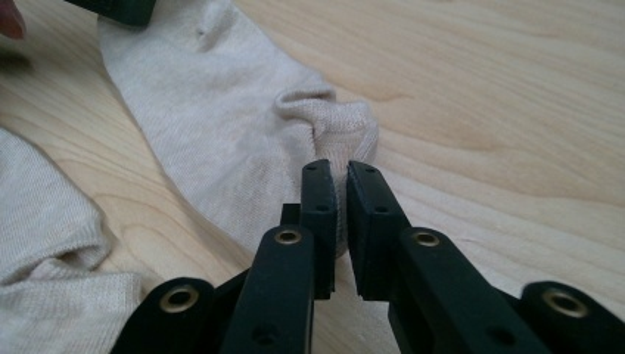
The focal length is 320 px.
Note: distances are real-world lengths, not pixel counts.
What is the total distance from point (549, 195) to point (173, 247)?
15.1cm

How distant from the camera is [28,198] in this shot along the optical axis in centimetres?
12.7

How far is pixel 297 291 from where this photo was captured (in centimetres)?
5.6

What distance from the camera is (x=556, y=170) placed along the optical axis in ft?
0.45

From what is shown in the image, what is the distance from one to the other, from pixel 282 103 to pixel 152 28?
9.2 cm

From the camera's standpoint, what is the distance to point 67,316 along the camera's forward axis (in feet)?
0.34

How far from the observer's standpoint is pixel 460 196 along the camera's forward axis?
130 millimetres

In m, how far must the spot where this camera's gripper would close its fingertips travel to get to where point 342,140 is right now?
0.03

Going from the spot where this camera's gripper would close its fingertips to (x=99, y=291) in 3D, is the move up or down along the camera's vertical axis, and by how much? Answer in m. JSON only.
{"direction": "down", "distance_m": 0.030}

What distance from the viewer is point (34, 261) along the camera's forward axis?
0.373ft

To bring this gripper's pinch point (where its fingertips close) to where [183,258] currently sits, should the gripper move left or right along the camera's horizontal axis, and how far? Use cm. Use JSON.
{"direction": "left", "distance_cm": 5.6}

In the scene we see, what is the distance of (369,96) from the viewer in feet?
0.52

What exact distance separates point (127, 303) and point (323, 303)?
6.2 cm

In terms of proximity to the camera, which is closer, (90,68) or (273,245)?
(273,245)

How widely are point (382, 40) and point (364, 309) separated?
14.4 centimetres

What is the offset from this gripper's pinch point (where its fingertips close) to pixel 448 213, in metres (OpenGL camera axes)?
(0.045, -0.006, -0.014)

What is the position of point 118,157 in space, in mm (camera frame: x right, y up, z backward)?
(-84, 9, -139)

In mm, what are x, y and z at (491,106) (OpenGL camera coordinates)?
(88, 35, -156)

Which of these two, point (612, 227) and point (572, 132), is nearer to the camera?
point (612, 227)

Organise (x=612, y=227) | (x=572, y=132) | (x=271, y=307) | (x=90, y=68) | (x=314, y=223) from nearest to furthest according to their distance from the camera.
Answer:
(x=271, y=307), (x=314, y=223), (x=612, y=227), (x=572, y=132), (x=90, y=68)

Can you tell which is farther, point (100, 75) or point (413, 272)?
point (100, 75)

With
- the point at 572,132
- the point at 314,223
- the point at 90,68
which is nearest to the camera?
the point at 314,223

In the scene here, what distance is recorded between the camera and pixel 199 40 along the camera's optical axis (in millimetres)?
168

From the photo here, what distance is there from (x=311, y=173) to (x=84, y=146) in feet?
0.37

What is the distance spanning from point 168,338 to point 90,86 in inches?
6.31

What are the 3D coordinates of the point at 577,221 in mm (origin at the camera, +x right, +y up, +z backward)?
(104, -17, -124)

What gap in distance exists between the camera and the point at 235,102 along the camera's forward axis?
14.9 centimetres
